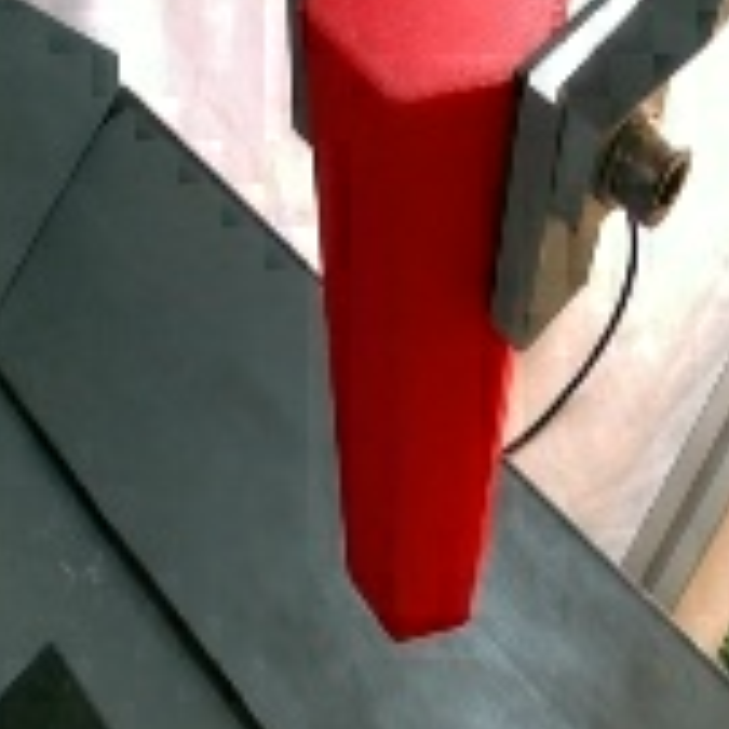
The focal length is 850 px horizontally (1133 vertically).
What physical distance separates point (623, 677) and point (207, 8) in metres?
0.595

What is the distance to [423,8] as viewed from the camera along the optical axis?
0.414 feet

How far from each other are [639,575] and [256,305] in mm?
297

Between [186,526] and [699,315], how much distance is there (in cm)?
36.5

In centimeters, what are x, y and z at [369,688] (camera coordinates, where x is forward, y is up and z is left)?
(47.3, -13.6, -0.3)

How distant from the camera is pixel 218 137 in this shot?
783 millimetres

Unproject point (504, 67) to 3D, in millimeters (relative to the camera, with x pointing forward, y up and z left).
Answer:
(121, 32, -20)

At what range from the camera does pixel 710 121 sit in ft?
1.945

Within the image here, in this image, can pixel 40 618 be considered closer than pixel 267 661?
Yes

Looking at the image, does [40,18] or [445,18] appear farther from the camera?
[40,18]

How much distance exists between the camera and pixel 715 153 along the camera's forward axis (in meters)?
0.589

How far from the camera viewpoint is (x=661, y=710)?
18.51 inches

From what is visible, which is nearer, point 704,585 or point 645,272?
point 704,585

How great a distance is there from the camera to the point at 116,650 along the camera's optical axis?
17.96 inches

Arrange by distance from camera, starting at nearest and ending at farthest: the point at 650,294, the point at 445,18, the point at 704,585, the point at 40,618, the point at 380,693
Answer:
1. the point at 445,18
2. the point at 40,618
3. the point at 380,693
4. the point at 704,585
5. the point at 650,294

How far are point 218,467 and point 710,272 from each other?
1.154 feet

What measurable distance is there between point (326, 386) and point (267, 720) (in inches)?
6.94

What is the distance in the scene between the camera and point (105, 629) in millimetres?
463

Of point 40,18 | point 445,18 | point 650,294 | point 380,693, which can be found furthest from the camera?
point 40,18

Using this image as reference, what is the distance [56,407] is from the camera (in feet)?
1.856

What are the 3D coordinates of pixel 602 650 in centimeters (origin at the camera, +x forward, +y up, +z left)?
(48.7, -12.4, -13.8)

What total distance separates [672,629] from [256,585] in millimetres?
246

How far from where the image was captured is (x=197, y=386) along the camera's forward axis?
572mm
